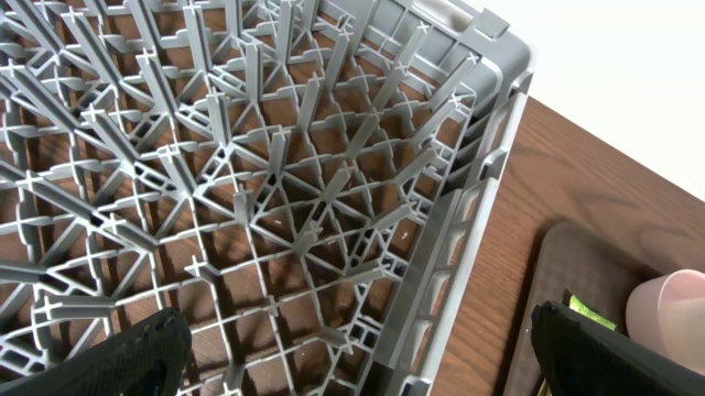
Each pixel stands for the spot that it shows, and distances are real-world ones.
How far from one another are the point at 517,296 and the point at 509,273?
0.024 m

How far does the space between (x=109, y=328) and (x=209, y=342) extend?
7.1cm

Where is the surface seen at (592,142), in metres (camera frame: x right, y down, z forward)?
(0.310, -0.074, 0.464)

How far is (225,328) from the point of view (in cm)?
28.5

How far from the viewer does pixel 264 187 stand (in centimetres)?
31.7

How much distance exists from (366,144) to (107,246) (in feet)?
0.797

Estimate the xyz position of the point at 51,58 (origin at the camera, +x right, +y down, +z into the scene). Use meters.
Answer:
(-0.254, -0.117, 0.295)

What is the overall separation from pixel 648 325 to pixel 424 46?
374mm

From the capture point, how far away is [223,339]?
0.282 metres

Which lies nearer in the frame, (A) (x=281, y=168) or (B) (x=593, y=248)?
(A) (x=281, y=168)

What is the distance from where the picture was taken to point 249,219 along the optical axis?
0.303 meters

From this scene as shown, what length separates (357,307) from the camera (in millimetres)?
309

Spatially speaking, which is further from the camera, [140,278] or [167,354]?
[140,278]

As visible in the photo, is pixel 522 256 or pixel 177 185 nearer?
pixel 177 185

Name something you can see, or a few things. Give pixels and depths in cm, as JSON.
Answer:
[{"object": "grey dish rack", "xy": [474, 188], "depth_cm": 29.8}]

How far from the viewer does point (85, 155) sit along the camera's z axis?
293mm

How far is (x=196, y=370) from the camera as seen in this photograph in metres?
0.273

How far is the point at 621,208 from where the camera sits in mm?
445
